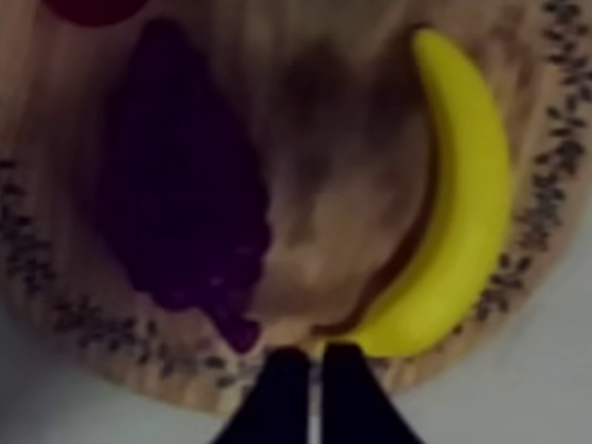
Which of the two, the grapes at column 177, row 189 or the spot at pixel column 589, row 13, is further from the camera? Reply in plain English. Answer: Of the grapes at column 177, row 189 and the spot at pixel column 589, row 13, the one farther from the camera is the spot at pixel column 589, row 13.
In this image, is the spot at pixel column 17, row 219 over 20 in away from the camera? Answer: Nope
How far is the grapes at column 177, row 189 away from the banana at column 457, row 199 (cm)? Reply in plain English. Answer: The banana at column 457, row 199 lies at a distance from the grapes at column 177, row 189 of about 11.3 cm.
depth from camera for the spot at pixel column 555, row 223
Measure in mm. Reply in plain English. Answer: The range from the camera to the spot at pixel column 555, row 223 is 343 mm.
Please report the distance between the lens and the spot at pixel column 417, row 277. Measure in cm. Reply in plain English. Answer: The spot at pixel column 417, row 277 has a depth from the camera of 32.0 cm.
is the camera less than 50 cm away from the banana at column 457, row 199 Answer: Yep
